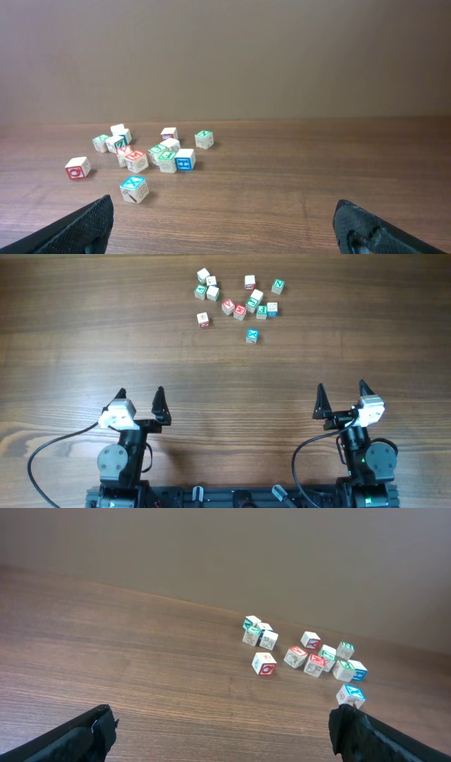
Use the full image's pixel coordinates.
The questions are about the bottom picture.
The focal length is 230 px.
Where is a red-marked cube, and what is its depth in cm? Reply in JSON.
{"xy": [264, 663], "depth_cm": 40.7}
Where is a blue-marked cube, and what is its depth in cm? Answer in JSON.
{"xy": [349, 695], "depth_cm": 38.1}
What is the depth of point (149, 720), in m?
0.283
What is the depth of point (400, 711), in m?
0.426
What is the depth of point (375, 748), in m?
0.072
